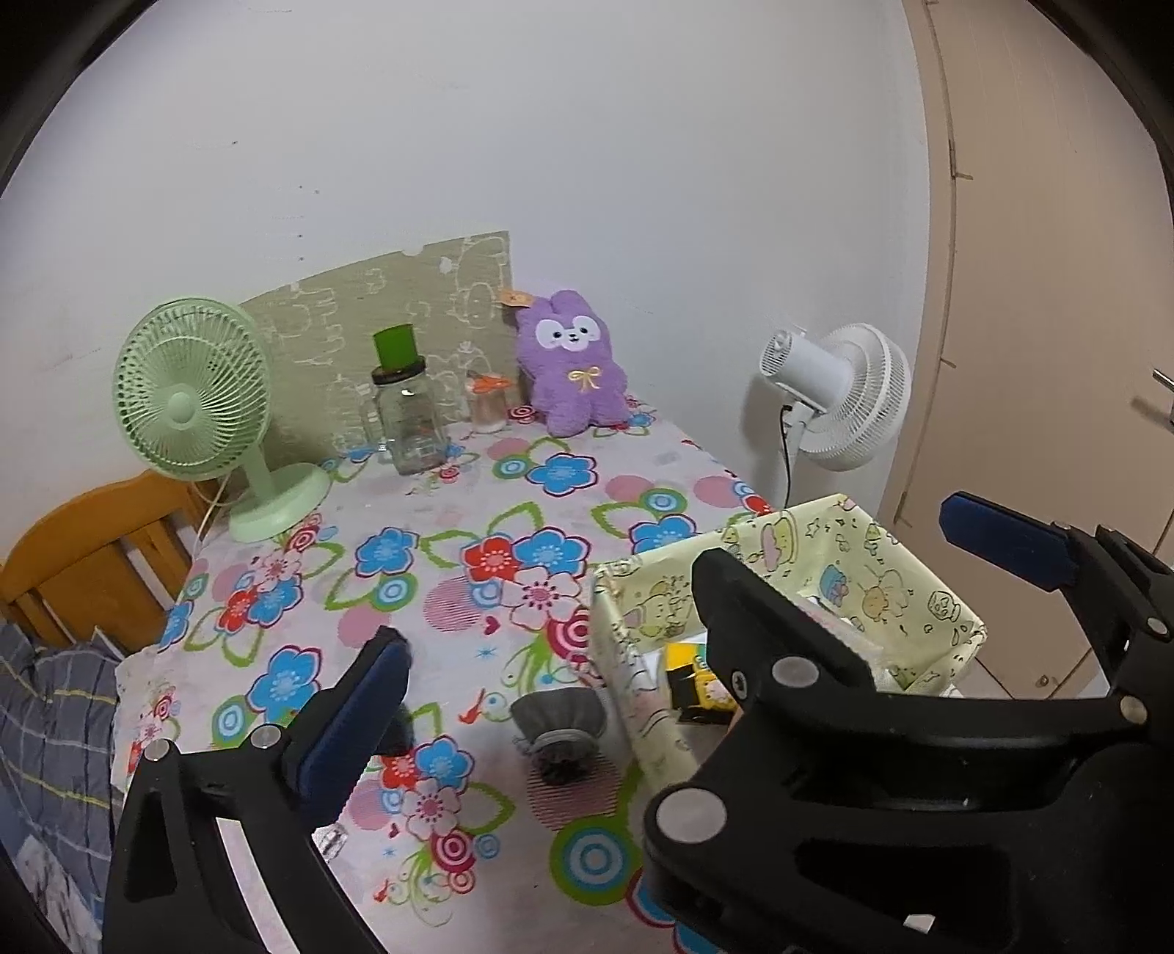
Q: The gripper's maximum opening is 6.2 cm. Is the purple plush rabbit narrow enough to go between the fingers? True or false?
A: False.
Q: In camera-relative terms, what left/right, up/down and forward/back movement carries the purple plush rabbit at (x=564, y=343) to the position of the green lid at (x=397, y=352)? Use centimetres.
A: 19.7 cm to the left, 3.8 cm down and 10.1 cm back.
